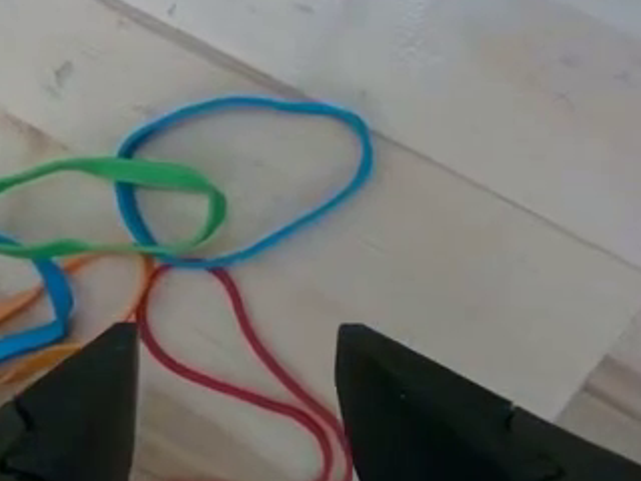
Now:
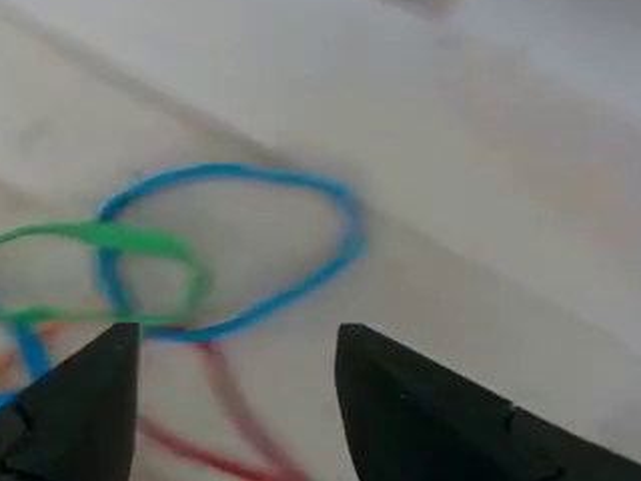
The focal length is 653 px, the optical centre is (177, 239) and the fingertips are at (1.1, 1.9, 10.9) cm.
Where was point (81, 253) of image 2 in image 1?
[102, 187]
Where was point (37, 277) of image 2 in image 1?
[61, 212]
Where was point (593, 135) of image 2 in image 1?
[599, 54]
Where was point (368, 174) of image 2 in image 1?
[378, 101]
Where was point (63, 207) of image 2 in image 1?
[84, 144]
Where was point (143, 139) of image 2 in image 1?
[160, 75]
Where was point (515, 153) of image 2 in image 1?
[522, 74]
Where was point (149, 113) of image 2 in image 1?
[166, 49]
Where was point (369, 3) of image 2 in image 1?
out of view
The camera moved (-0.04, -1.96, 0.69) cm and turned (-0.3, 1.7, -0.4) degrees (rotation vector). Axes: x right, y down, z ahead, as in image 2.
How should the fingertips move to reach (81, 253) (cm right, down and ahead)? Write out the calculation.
Match in image 1: (102, 187)
Lens distortion: small
Corrected for the turn = (102, 187) rotated by (0.3, -1.7, 0.4) degrees = (83, 183)
Parallax in y = 183 - 253 = -70 px
Pixels from centre = 183 - 239 = -56 px
Depth = (focal length * move down - pixels from centre * move ahead) / parallax = (653 * (-1.96) - (-56) * 0.69) / (-70) = (-1279.88 - (-38.64)) / (-70) = -1241.24 / (-70) = 17.7 cm
Right of the camera = (x - centre x) * depth / focal length = (81 - 177) * 17.7 / 653 = -2.6 cm
Down from the camera = (y - centre y) * depth / focal length = (253 - 239) * 17.7 / 653 = 0.4 cm
Offset = (right, down, depth) - fingertips = (-2.6, 0.4, 17.7) - (1.1, 1.9, 10.9) = (-3.7, -1.5, 6.8) cm
Between the fingers? no
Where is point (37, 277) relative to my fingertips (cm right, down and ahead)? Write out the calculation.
Match in image 1: (61, 212)
Lens distortion: small
Corrected for the turn = (61, 212) rotated by (0.3, -1.7, 0.4) degrees = (41, 208)
Parallax in y = 208 - 277 = -69 px
Pixels from centre = 208 - 239 = -31 px
Depth = (focal length * move down - pixels from centre * move ahead) / parallax = (653 * (-1.96) - (-31) * 0.69) / (-69) = (-1279.88 - (-21.39)) / (-69) = -1258.49 / (-69) = 18.2 cm
Right of the camera = (x - centre x) * depth / focal length = (37 - 177) * 18.2 / 653 = -3.9 cm
Down from the camera = (y - centre y) * depth / focal length = (277 - 239) * 18.2 / 653 = 1.1 cm
Offset = (right, down, depth) - fingertips = (-3.9, 1.1, 18.2) - (1.1, 1.9, 10.9) = (-5.0, -0.8, 7.3) cm
Between the fingers? no
